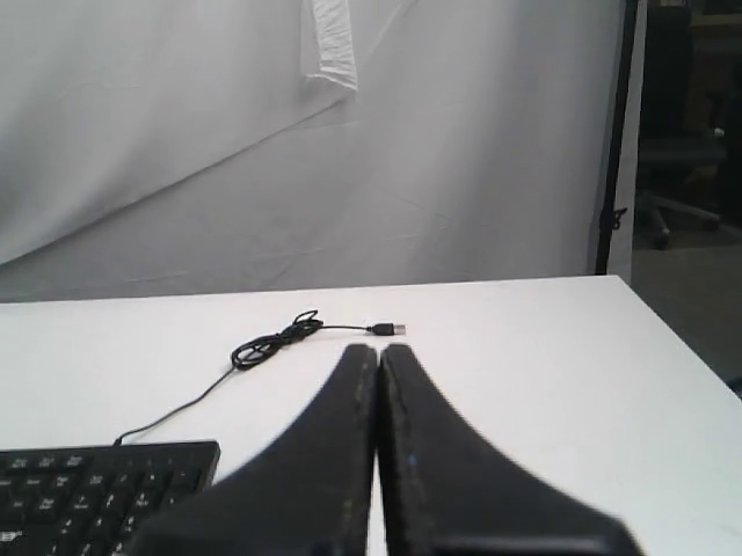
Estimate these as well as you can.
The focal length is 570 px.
**Question:** Do you need to move left to be aligned with the keyboard at x=71, y=500? (Y/N)
**Answer:** Y.

**Question:** If I'm looking through this camera, how far away is the keyboard at x=71, y=500 in m?
**Answer:** 0.358 m.

**Question:** For the hand to aim right at the keyboard at x=71, y=500, up or down according to its camera?
**Answer:** Down.

